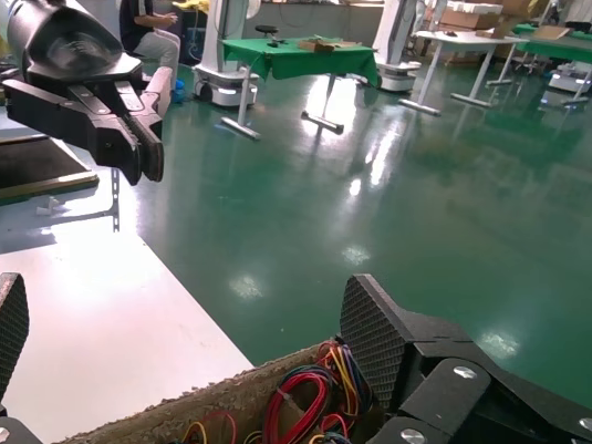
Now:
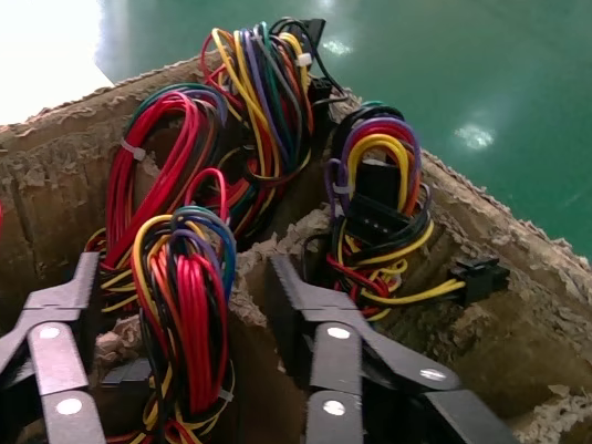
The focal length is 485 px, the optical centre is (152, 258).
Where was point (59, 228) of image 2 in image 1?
[238, 430]
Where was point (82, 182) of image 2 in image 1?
[254, 407]
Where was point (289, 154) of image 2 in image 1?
[364, 404]
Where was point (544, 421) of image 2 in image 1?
out of view
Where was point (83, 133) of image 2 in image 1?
[260, 384]
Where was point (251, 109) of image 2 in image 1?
[345, 382]
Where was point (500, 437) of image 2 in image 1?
on the gripper
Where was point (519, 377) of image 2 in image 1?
out of view
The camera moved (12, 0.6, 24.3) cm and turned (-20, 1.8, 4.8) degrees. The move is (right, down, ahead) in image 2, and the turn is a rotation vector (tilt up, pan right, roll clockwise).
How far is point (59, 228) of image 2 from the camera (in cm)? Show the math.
Match in image 1: (238, 430)
Lens distortion: small
With the camera's turn undone = (238, 430) rotated by (20, -1.8, -4.8) degrees = (224, 247)
Disparity in x = 224 - 59 = 165 px
Pixels from centre = 224 - 152 = 72 px
Depth = (focal length * move right - pixels from centre * move ahead) / disparity = (485 * 12 - 72 * 24.3) / 165 = (5820 - 1749.6) / 165 = 4070.4 / 165 = 24.7 cm
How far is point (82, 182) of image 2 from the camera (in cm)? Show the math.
Match in image 1: (254, 407)
Lens distortion: small
With the camera's turn undone = (254, 407) rotated by (20, -1.8, -4.8) degrees = (239, 225)
Disparity in x = 239 - 82 = 157 px
Pixels from centre = 239 - 152 = 87 px
Depth = (focal length * move right - pixels from centre * move ahead) / disparity = (485 * 12 - 87 * 24.3) / 157 = (5820 - 2114.1) / 157 = 3705.9 / 157 = 23.6 cm
